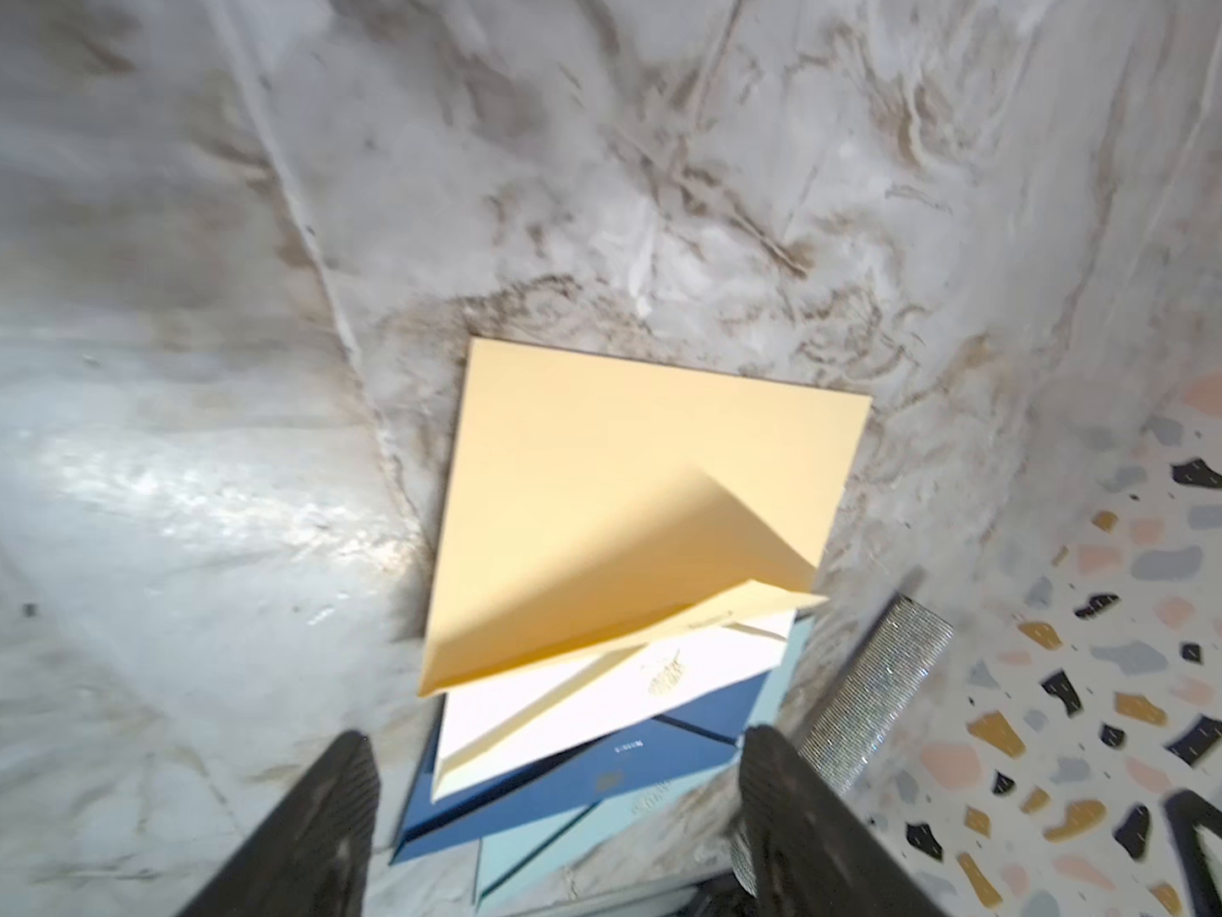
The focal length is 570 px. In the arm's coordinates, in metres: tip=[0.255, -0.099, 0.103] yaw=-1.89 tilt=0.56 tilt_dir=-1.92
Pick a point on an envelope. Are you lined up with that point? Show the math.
Envelope: at (528, 852)
Where the gripper would land: (391, 489)
Offset right in the picture ≈ 0.039 m
Offset up in the picture ≈ -0.216 m
Picture right, in the arm's axes = (cos(yaw), sin(yaw)) = (cos(-1.89), sin(-1.89)) = (-0.314, -0.949)
Picture up, in the arm's axes = (-sin(yaw), cos(yaw)) = (0.949, -0.314)
Move = offset right × picture right + offset up × picture up = 0.039 × (-0.314, -0.949) + (-0.216) × (0.949, -0.314) = (-0.217, 0.031) m
Target = tip + move = (0.255, -0.099) + (-0.217, 0.031) = (0.038, -0.068) m
Length of the move = √((-0.217)² + 0.031²) = 0.219 m
Lined up (within 0.02 m)? 0.219 ≥ 0.02, so no
